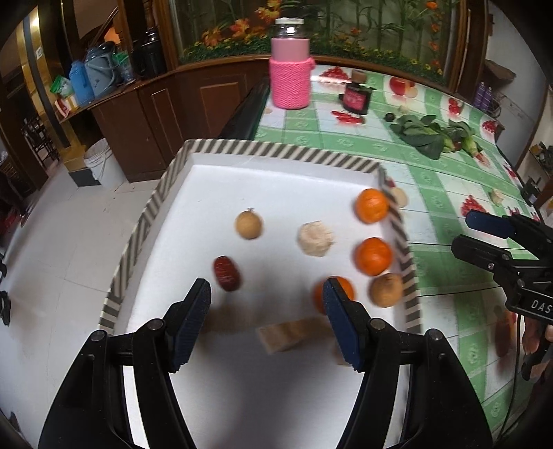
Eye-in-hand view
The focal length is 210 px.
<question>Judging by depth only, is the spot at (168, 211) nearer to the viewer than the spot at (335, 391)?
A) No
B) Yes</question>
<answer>A)</answer>
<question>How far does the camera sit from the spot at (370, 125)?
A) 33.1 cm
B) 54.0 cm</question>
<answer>A)</answer>
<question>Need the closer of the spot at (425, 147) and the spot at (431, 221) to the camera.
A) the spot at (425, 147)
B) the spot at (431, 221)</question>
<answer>B)</answer>
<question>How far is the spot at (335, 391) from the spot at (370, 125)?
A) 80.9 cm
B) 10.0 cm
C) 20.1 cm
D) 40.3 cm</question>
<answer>D)</answer>
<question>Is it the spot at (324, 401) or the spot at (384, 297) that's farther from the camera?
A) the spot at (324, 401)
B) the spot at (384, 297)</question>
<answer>B)</answer>
